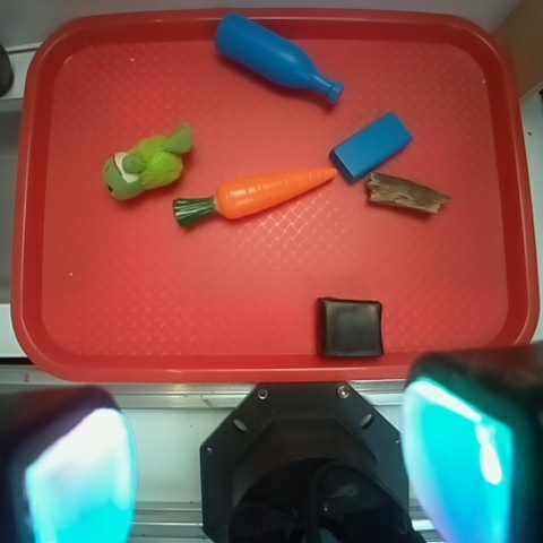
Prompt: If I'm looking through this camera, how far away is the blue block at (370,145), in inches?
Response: roughly 11.4 inches

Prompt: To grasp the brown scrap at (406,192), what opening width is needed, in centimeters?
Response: roughly 2.1 centimeters

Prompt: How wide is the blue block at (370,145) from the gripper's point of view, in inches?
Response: roughly 1.2 inches

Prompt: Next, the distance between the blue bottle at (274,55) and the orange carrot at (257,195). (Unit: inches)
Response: roughly 4.4 inches

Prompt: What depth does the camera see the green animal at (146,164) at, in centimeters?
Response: roughly 26.2 centimeters

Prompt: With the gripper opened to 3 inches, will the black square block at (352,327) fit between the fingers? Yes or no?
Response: yes

